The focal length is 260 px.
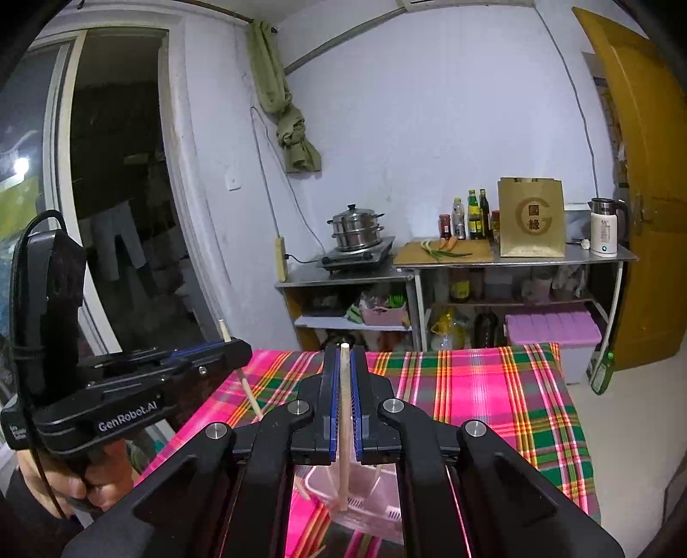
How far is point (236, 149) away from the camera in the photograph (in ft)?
3.72

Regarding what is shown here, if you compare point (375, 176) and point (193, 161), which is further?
point (375, 176)

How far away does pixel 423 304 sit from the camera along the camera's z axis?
45.79 inches

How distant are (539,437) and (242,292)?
125.0cm

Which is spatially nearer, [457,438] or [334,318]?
[457,438]

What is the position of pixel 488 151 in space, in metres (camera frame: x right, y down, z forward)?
(0.779, -0.722, 1.106)

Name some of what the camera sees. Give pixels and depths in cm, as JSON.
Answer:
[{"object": "dark doorway", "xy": [125, 206], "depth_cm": 184.6}]

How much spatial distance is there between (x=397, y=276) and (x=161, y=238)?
9.193 feet

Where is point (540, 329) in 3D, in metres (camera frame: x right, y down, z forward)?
(0.970, 0.200, 1.014)

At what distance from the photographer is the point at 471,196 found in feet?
4.01

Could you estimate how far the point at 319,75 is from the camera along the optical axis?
1.26 m

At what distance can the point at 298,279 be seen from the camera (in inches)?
54.57

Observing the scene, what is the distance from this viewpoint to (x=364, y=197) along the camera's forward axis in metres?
1.52

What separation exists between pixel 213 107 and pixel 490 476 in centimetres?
147.1

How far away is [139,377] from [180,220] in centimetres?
131.7

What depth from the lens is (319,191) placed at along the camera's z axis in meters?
1.62

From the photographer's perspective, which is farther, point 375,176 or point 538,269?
point 375,176

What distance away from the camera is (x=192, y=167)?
974mm
